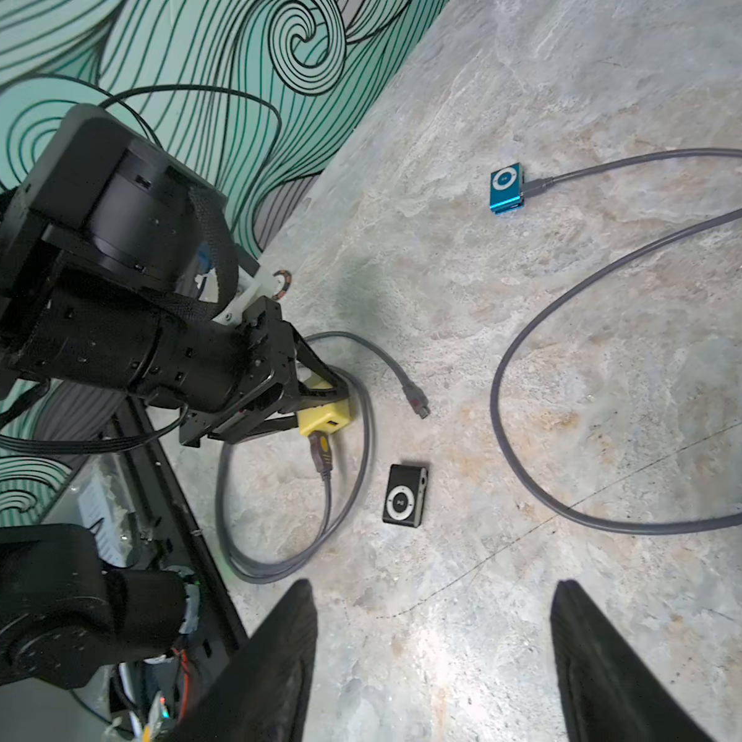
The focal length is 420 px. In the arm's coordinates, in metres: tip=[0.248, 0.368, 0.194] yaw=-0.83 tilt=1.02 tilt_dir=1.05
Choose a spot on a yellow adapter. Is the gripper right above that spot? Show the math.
Yellow adapter: pixel (324, 418)
Going straight down, the gripper lands at: (570, 605)
Gap right in the picture ~ -0.173 m
Gap up in the picture ~ 0.124 m
Picture right, in the arm's axes = (cos(yaw), sin(yaw)) = (cos(-0.83), sin(-0.83)) = (0.675, -0.738)
Picture up, in the arm's axes = (-sin(yaw), cos(yaw)) = (0.738, 0.675)
Move = gap right * picture right + gap up * picture up = -0.173 * (0.675, -0.738) + 0.124 * (0.738, 0.675) = (-0.025, 0.211) m
New position = tip + move = (0.248, 0.368) + (-0.025, 0.211) = (0.223, 0.579) m
Length of the move = sqrt((-0.025)**2 + 0.211**2) = 0.212 m
Lined up (within 0.02 m)? 0.212 >= 0.02, so no
